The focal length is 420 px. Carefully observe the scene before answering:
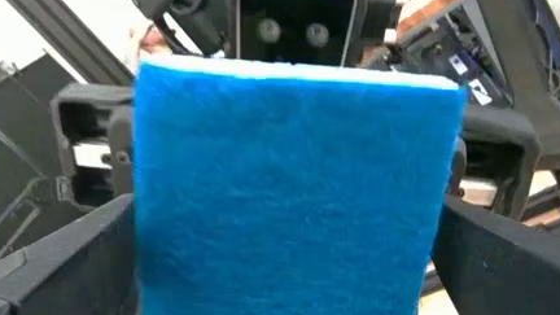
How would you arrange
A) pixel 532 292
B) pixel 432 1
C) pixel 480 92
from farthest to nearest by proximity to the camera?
pixel 480 92, pixel 432 1, pixel 532 292

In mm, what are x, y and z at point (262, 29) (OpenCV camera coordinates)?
(-7, -47, 154)

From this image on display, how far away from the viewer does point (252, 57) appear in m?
0.163

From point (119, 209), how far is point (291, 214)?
38mm

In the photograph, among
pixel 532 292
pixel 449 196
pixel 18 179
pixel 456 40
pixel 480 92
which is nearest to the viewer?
pixel 532 292

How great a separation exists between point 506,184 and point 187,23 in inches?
6.37

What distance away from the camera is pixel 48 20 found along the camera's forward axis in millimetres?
430

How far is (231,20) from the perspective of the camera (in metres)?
0.152

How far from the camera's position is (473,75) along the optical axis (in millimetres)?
1880

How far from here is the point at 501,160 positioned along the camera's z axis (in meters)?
0.161

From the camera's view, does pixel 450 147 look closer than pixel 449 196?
Yes

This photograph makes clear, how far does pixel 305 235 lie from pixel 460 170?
0.082 metres

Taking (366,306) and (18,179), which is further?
(18,179)

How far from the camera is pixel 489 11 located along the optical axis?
0.444 meters

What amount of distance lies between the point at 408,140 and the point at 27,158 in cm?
308.7

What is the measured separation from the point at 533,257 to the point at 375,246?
1.11 inches

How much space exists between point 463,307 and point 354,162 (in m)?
0.042

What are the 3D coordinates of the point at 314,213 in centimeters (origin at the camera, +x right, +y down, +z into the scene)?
(0.7, 1.1, 8.7)

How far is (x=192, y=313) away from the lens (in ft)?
0.309

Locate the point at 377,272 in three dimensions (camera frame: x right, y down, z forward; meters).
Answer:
(0.021, 0.025, 0.092)

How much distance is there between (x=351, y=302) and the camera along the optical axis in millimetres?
94

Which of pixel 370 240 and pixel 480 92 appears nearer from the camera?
pixel 370 240

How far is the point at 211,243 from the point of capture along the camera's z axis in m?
0.088
